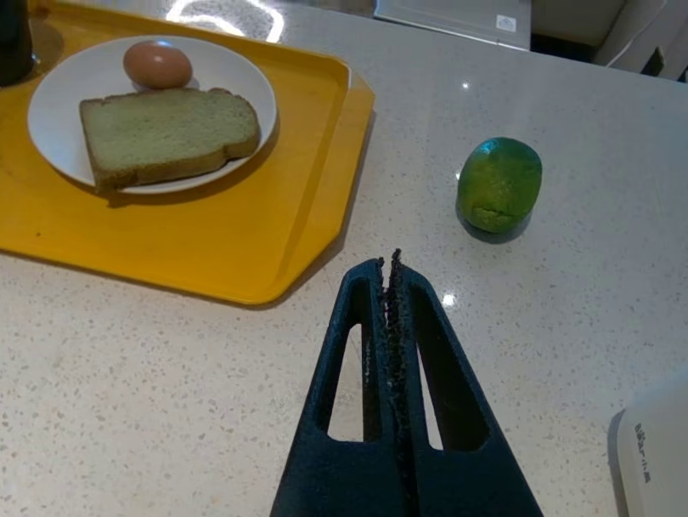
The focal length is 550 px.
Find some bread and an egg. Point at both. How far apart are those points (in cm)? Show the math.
Bread: at (164, 134), depth ≈ 43.5 cm
Egg: at (156, 62), depth ≈ 46.2 cm
Difference across the image ≈ 7.2 cm
Depth difference = 46.2 - 43.5 = 2.7 cm
Straight-line distance = √(difference across the image² + depth difference²) = √(7.2² + 2.7²) = 7.7 cm
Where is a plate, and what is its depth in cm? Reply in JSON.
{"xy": [88, 75], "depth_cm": 47.9}
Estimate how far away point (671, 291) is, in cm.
43.2
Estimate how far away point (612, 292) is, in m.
0.423
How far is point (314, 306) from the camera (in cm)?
39.2
